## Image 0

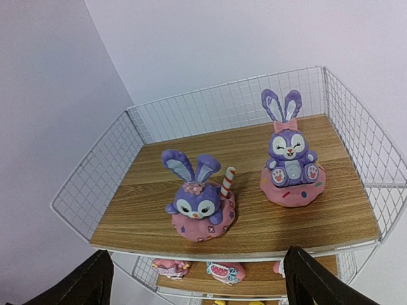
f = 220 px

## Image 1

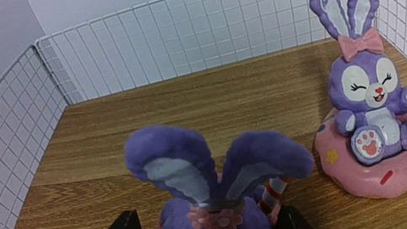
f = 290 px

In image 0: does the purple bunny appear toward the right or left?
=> right
